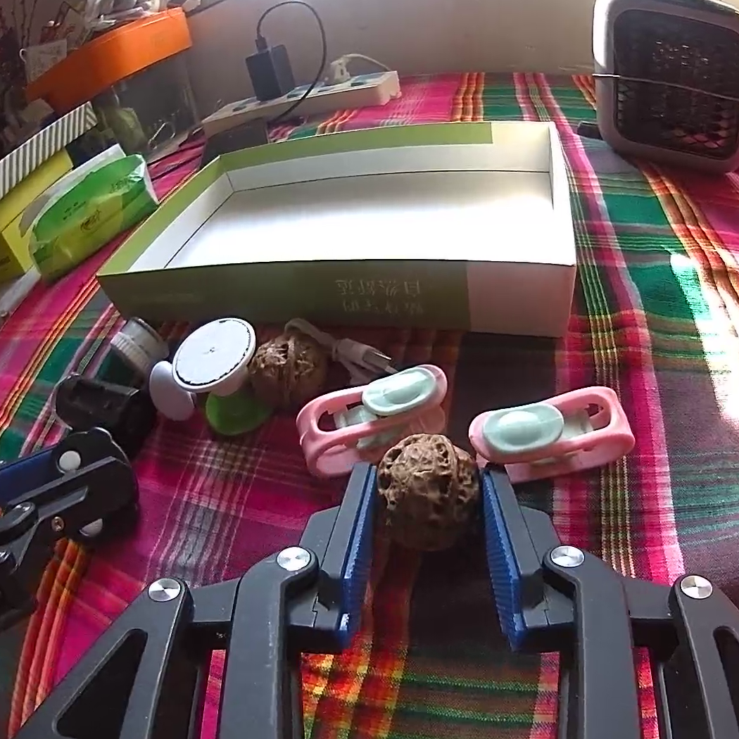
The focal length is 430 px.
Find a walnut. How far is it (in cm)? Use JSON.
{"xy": [428, 486], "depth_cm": 10.5}
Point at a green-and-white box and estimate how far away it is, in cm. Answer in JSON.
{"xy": [445, 226], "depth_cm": 22.1}
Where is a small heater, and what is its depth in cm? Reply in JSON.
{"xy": [675, 58], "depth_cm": 18.9}
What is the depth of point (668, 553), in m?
0.102
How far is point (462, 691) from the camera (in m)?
0.090
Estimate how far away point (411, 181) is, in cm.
25.7
